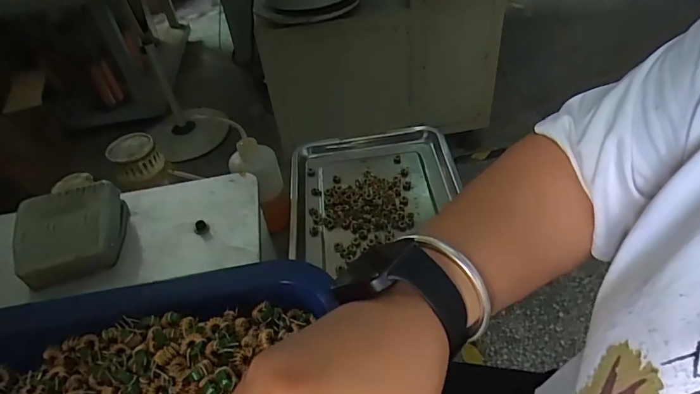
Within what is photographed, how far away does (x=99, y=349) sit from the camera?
0.287 meters

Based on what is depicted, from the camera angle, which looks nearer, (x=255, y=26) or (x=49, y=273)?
(x=49, y=273)

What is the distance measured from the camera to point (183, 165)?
1946 millimetres

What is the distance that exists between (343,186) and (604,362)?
0.625 metres

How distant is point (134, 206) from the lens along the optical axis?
0.423m

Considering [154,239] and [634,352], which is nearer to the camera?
[634,352]

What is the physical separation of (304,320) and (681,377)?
0.199m

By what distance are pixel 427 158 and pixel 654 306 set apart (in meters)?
0.678

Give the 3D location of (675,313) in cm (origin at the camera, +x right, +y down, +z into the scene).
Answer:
(11.7, 4.2, 16.1)

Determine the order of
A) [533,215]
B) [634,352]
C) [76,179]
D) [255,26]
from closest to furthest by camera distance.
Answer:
[634,352], [533,215], [76,179], [255,26]

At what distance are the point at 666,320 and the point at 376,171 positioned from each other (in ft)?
2.187

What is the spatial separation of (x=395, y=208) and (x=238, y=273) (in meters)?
0.461

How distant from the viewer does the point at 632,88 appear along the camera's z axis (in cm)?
24.7

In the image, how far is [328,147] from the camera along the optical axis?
89.2 cm

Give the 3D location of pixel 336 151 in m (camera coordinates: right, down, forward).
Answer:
(-0.027, -0.090, 0.883)

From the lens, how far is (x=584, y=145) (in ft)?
0.884

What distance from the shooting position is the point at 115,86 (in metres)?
2.060

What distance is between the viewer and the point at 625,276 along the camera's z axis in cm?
20.7

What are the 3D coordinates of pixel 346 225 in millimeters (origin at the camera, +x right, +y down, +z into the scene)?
(-6, 46, 732)

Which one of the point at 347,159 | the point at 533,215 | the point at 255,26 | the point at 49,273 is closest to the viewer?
the point at 533,215

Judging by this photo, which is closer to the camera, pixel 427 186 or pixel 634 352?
pixel 634 352

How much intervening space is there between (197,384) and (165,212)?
0.206 m

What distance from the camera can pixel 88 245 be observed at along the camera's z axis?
35.3cm
